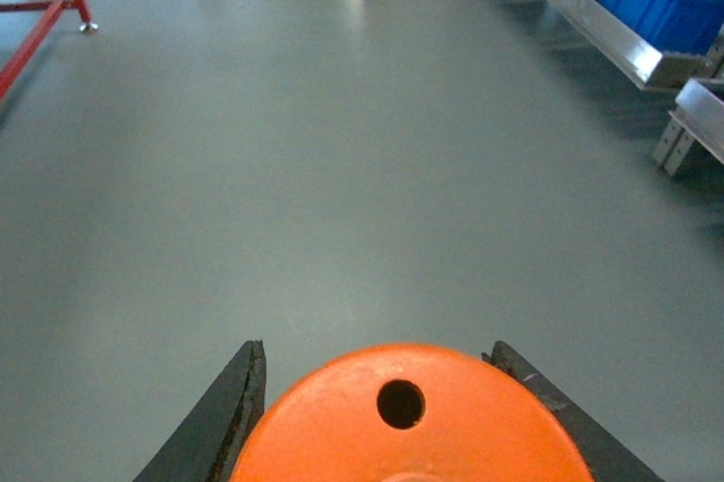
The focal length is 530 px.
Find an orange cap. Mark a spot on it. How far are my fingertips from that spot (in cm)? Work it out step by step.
Where the fingertips would meet: at (369, 362), depth: about 10.1 cm
Orange cap: at (406, 445), depth: about 6.4 cm
Forward = object depth - fingertip depth = 6.4 - 10.1 = -3.7 cm
Right of the fingertips: about 0.1 cm
Down from the fingertips: about 0.2 cm
Straight-line distance = sqrt(forward^2 + right^2 + down^2) = sqrt((-3.7)^2 + 0.1^2 + 0.2^2) = 3.7 cm
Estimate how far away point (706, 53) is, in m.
1.595
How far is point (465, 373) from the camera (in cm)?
6.9
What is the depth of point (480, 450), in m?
0.065
